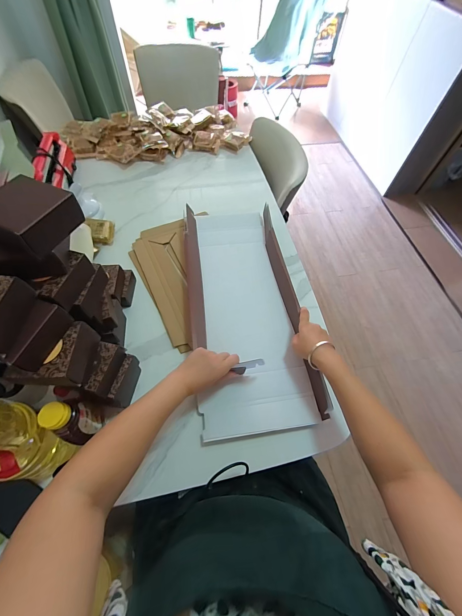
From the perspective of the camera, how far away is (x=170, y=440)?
52.3cm

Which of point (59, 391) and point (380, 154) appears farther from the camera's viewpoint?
point (380, 154)

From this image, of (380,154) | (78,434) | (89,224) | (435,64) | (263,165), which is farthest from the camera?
(380,154)

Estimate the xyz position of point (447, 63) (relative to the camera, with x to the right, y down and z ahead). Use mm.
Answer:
(1253, -1413, 1502)

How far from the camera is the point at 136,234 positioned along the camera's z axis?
794mm

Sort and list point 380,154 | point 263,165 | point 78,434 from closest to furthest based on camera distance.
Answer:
1. point 78,434
2. point 263,165
3. point 380,154

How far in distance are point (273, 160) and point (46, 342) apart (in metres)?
0.934

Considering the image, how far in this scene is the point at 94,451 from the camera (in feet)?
1.036

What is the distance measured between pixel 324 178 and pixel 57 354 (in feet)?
7.454

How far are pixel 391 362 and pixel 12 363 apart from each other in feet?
4.979

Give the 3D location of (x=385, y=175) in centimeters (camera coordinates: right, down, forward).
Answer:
(139.4, -120.0, 234.8)

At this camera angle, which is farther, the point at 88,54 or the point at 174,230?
the point at 88,54

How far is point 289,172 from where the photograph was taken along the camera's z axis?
35.43 inches

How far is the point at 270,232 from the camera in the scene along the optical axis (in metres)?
0.731

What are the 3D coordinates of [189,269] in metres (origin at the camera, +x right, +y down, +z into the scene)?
(-0.107, -0.098, 0.666)

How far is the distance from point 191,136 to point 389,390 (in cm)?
145.4

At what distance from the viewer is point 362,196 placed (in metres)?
2.001

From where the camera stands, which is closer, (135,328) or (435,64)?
(135,328)

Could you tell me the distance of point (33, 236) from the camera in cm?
31.8

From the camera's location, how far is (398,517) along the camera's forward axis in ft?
1.042

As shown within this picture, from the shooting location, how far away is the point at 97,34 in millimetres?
1359

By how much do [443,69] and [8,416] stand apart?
2.517 meters

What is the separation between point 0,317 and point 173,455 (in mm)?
384
